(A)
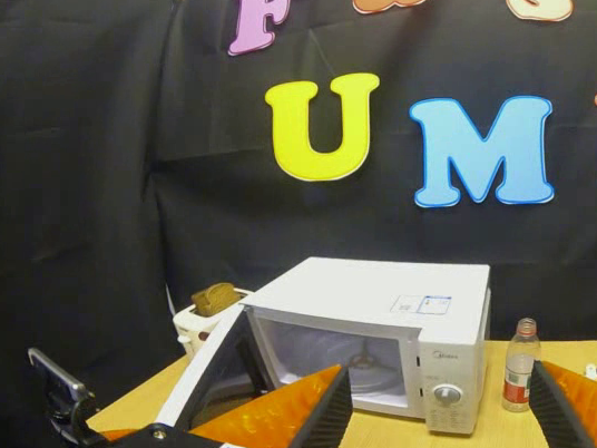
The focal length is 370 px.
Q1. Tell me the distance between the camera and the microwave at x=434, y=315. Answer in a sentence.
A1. The microwave at x=434, y=315 lies at roughly 46.1 centimeters from the camera.

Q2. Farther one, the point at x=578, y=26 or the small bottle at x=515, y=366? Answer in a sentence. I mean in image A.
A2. Given the point at x=578, y=26 and the small bottle at x=515, y=366, the farther one from the lens is the point at x=578, y=26.

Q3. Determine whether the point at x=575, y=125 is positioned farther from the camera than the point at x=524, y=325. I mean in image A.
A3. Yep

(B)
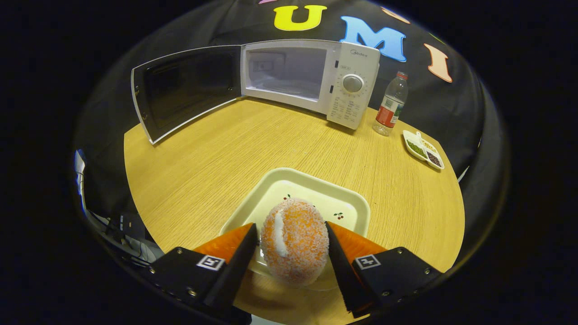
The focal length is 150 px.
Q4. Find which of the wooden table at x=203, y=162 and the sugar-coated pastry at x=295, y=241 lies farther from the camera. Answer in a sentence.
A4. In terms of distance to the camera, between the wooden table at x=203, y=162 and the sugar-coated pastry at x=295, y=241 the larger belongs to the wooden table.

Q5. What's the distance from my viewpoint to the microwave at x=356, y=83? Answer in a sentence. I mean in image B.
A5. The distance between the lens and the microwave at x=356, y=83 is 22.2 centimeters.

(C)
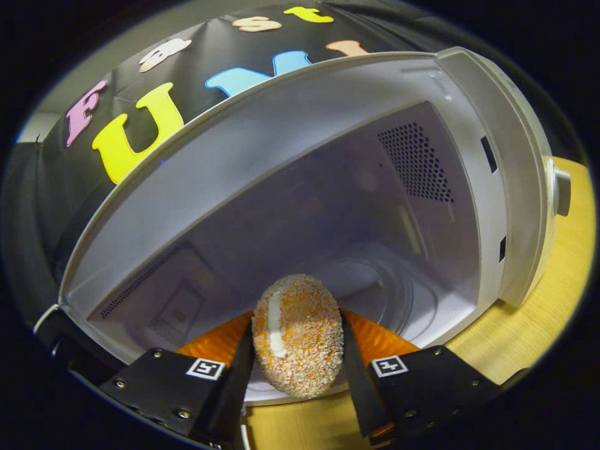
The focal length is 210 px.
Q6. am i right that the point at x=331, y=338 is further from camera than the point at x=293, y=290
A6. Nope

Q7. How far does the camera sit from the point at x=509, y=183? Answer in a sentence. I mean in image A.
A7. The distance between the lens and the point at x=509, y=183 is 71.1 centimeters.

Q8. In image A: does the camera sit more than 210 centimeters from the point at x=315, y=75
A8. Nope

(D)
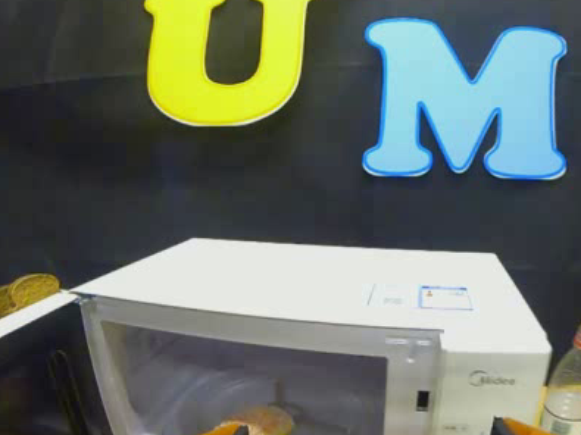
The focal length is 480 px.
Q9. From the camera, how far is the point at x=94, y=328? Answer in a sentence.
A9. From the look of it, the point at x=94, y=328 is 38.3 centimeters from the camera.

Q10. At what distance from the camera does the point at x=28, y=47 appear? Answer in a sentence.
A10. The camera is separated from the point at x=28, y=47 by 80.9 centimeters.

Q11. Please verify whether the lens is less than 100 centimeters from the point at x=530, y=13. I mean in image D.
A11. Yep

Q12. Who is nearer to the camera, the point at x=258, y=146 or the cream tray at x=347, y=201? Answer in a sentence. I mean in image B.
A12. Looking at the point at x=258, y=146 and the cream tray at x=347, y=201, the camera sits closer to the cream tray at x=347, y=201.

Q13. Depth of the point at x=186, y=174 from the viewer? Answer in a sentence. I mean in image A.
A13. The depth of the point at x=186, y=174 is 110.9 centimeters.

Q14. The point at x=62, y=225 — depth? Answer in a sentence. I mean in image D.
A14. Along the camera's viewing axis, the point at x=62, y=225 is 82.9 centimeters out.

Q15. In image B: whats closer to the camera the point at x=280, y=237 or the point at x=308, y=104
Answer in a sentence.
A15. In the comparison between the point at x=280, y=237 and the point at x=308, y=104, the closer to the camera is the point at x=280, y=237.

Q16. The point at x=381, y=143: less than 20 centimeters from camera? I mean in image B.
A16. Nope

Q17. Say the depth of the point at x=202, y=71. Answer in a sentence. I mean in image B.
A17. The point at x=202, y=71 lies at roughly 24.2 centimeters from the camera.

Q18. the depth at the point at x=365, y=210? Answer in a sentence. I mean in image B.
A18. Seen from the camera, the point at x=365, y=210 lies at a depth of 16.1 centimeters.

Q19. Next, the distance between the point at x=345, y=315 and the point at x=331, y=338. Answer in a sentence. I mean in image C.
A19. Measured in 3D, the distance from the point at x=345, y=315 to the point at x=331, y=338 is 3.2 centimeters.

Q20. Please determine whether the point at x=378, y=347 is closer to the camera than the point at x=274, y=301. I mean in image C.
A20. Yep

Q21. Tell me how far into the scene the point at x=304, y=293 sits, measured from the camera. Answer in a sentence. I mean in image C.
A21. Along the camera's viewing axis, the point at x=304, y=293 is 11.8 centimeters out.

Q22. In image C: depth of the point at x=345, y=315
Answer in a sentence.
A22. Looking through the camera, the point at x=345, y=315 is about 12.6 centimeters away.

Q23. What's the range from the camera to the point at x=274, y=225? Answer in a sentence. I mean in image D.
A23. The depth of the point at x=274, y=225 is 76.8 centimeters.

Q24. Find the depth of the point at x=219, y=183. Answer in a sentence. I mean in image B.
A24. The range from the camera to the point at x=219, y=183 is 19.3 centimeters.

